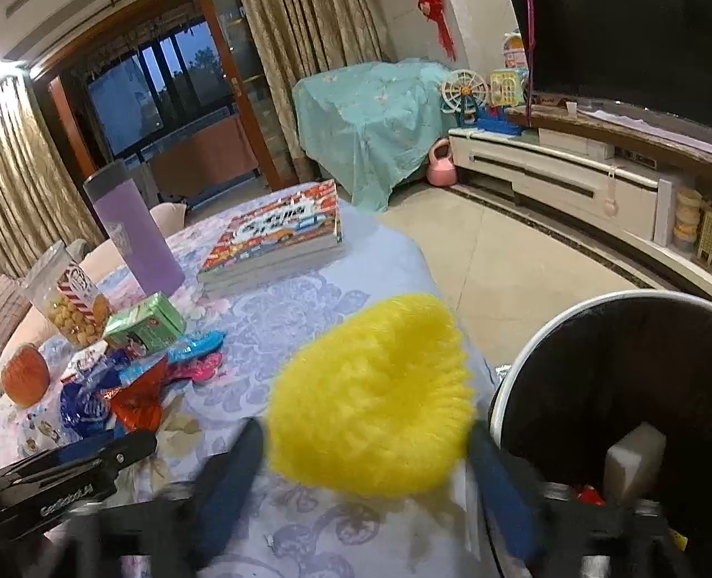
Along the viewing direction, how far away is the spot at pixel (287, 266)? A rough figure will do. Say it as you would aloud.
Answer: thirty-four centimetres
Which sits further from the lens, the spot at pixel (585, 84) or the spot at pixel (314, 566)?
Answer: the spot at pixel (585, 84)
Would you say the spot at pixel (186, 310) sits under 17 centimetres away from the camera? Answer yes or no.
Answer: no
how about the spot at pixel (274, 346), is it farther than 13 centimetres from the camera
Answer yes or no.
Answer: yes
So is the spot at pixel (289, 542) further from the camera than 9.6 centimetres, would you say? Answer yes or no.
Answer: yes
